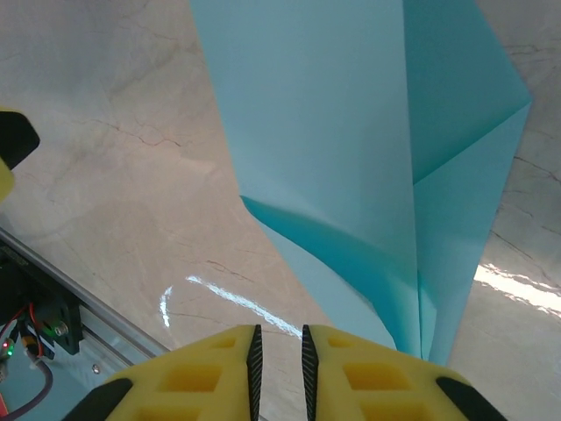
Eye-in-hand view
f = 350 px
**What's the distance from my viewpoint to the surface at column 484, row 170? Answer in a sentence.**
In this image, the depth of the surface at column 484, row 170 is roughly 0.111 m.

**What's the distance between the paper located at column 351, row 131 and the surface at column 499, row 127? Answer in a sentence.**
The direct distance between the paper located at column 351, row 131 and the surface at column 499, row 127 works out to 0.048 m.

**Is the paper located at column 351, row 131 nearer than 0.06 m to the camera or not? (Y/N)**
N.

**Need the closer of the surface at column 151, row 308 and the surface at column 53, row 267 to the camera. Answer in a sentence.**
Between the surface at column 151, row 308 and the surface at column 53, row 267, the one more in the foreground is the surface at column 151, row 308.

